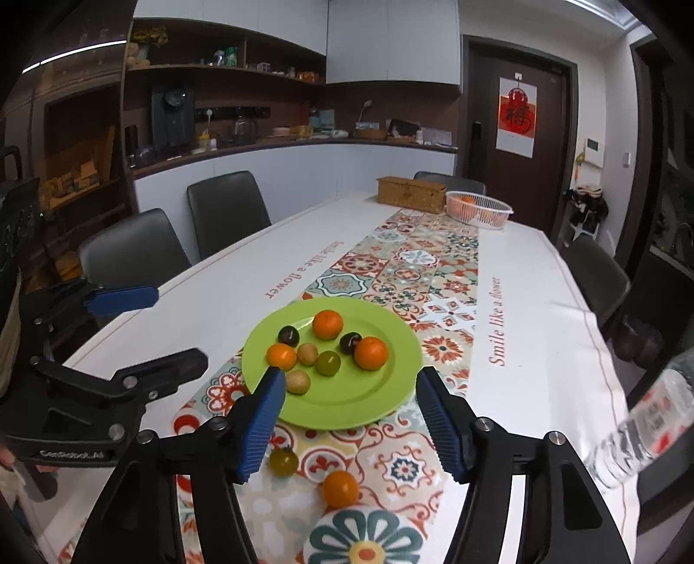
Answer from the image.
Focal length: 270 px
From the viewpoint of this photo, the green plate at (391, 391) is twenty-seven centimetres away.
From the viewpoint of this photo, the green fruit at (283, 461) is twenty centimetres away.
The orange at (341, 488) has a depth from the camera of eighteen centimetres.
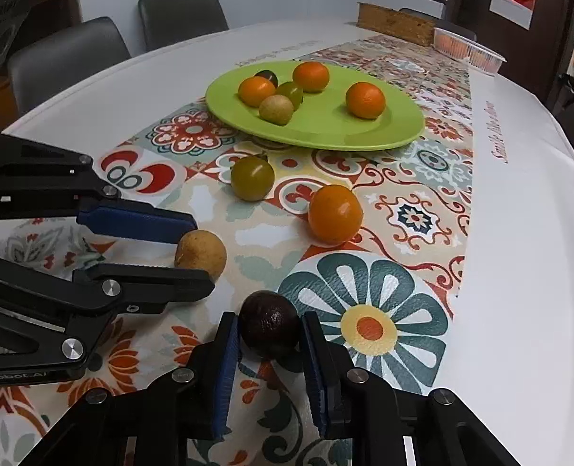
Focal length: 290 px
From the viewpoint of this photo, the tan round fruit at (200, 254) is thirteen centimetres away.
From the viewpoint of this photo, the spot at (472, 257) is seventeen centimetres away.
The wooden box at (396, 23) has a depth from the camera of seventy-three centimetres.
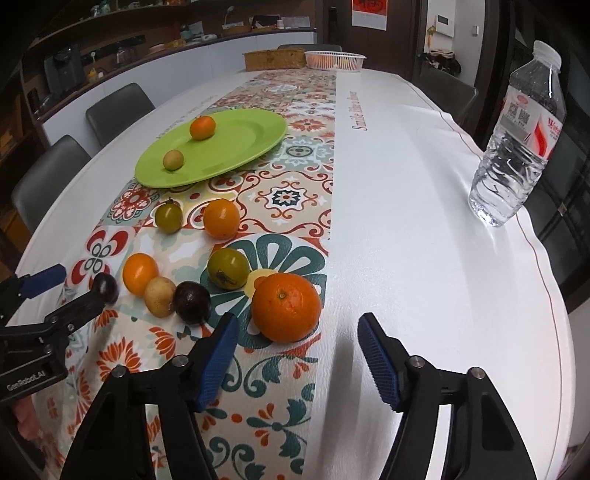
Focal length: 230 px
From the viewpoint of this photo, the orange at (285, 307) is eleven centimetres away.
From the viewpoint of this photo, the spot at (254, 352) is thirteen centimetres away.
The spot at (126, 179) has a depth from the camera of twenty-six centimetres.
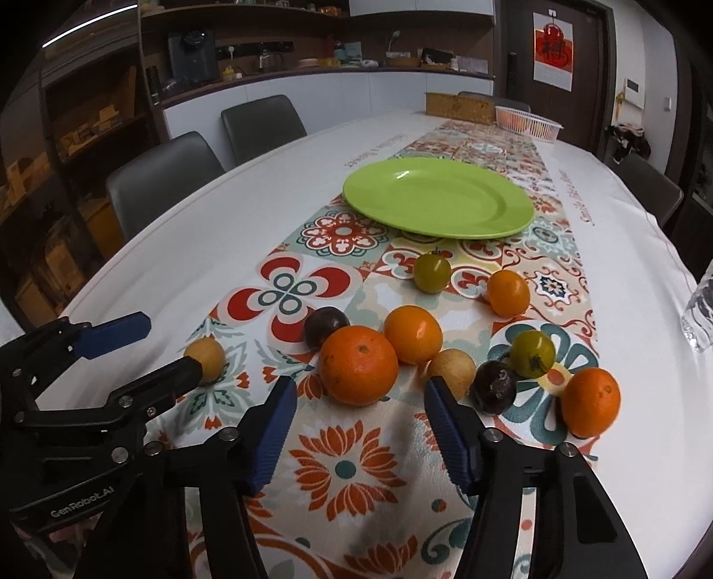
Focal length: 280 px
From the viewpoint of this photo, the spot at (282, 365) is sixteen centimetres away.
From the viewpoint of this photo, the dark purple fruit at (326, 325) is fifteen centimetres away.
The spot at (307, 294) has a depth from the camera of twenty centimetres.
